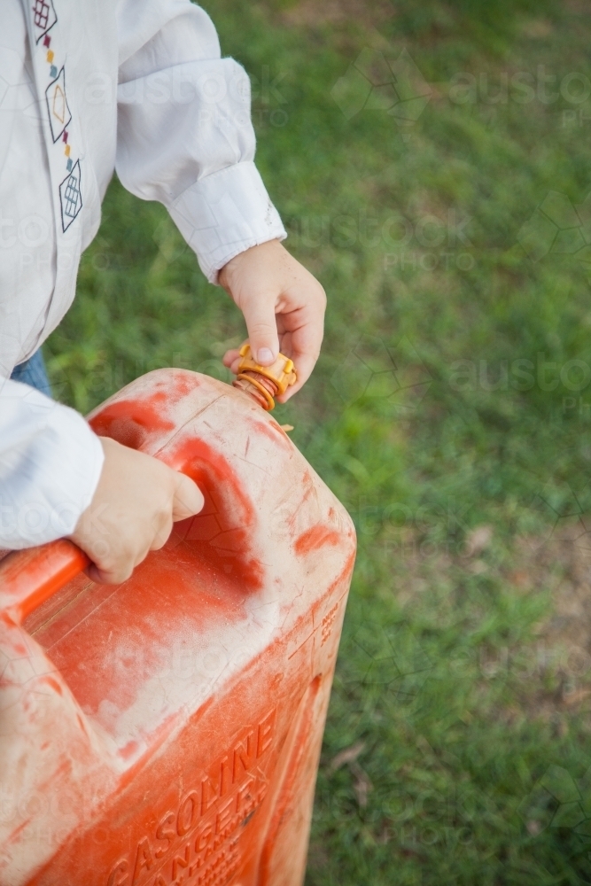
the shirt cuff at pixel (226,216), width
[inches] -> 3.1 inches
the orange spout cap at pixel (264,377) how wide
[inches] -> 1.7 inches
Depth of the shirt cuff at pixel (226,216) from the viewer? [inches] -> 42.5 inches
